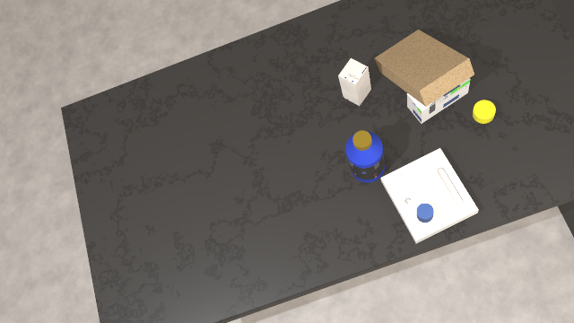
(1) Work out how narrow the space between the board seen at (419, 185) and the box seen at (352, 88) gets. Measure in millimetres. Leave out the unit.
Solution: 150
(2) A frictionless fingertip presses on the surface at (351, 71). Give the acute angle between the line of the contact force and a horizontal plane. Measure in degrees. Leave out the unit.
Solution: 90
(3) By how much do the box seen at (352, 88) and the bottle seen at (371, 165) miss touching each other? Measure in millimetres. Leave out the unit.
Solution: 90
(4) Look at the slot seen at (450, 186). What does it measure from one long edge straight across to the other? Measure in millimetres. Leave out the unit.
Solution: 13
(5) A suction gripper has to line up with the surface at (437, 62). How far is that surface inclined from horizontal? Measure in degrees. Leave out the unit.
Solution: 32
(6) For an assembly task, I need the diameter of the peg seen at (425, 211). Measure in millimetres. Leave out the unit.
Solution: 28
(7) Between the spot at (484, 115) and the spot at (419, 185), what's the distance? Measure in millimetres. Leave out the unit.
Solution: 171
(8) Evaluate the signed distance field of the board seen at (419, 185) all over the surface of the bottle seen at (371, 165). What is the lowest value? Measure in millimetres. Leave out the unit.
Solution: 6
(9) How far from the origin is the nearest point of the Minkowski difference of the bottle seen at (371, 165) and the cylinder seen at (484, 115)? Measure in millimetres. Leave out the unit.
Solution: 176
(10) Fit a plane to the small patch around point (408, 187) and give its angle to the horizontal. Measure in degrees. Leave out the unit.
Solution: 0
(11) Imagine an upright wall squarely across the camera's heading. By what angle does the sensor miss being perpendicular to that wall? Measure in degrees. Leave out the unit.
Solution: 23
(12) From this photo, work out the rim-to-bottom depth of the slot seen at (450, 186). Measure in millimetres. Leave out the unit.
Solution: 7
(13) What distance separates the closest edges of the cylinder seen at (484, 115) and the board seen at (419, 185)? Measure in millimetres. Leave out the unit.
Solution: 86
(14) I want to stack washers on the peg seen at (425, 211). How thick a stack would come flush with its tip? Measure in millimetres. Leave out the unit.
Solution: 24
